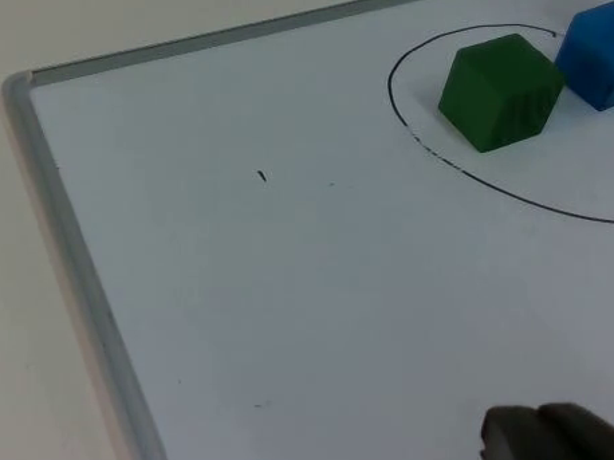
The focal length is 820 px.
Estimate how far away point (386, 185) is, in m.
0.523
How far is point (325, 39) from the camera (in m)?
0.618
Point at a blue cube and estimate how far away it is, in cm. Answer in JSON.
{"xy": [598, 58], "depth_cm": 53.9}
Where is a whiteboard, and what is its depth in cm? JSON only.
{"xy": [321, 282], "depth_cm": 47.2}
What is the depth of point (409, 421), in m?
0.417
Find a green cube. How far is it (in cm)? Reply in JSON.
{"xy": [502, 89], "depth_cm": 50.9}
